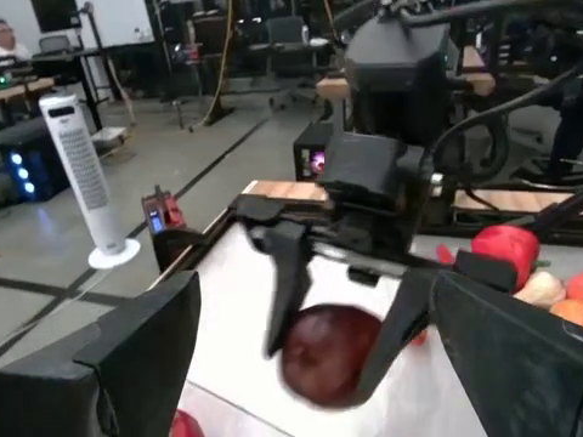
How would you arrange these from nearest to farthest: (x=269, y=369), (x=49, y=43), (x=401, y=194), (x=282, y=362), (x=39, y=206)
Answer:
(x=401, y=194) → (x=282, y=362) → (x=269, y=369) → (x=39, y=206) → (x=49, y=43)

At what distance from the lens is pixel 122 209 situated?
2.87 m

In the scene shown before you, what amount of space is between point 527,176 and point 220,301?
8.748ft

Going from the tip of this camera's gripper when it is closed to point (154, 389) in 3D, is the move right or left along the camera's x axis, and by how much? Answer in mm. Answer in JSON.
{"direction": "left", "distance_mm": 34}

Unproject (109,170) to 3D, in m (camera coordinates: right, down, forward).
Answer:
(-1.712, -0.451, 3.646)

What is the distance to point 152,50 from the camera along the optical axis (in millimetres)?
4933

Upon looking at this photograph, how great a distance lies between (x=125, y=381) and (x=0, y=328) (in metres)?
2.29

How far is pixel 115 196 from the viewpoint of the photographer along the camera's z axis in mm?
3108

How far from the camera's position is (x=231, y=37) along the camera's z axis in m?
4.23

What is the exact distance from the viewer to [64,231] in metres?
2.65

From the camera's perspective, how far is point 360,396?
236mm

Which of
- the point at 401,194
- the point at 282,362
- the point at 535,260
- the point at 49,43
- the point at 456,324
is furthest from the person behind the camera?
the point at 49,43

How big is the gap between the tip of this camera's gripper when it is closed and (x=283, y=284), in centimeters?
15.2

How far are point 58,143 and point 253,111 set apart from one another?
3.38 metres

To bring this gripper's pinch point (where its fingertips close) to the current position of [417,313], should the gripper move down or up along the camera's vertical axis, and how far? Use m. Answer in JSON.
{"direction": "down", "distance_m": 0.033}

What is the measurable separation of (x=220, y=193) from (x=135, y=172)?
1056mm

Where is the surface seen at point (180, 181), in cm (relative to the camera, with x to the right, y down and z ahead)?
(-92.3, -30.6, 324.0)

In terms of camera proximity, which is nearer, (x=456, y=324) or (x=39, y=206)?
(x=456, y=324)

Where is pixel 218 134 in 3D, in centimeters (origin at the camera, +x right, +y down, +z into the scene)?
(-81.7, -93.5, 435.0)

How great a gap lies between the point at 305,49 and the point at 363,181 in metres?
4.54

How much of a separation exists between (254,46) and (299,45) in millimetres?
504

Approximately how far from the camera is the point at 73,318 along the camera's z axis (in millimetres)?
1847

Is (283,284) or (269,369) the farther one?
(269,369)

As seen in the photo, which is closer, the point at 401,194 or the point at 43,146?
the point at 401,194

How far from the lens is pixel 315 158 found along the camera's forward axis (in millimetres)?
2331

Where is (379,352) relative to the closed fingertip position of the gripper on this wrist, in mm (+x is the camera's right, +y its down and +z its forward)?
(43, 57, 115)

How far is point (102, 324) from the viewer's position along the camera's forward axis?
7.2cm
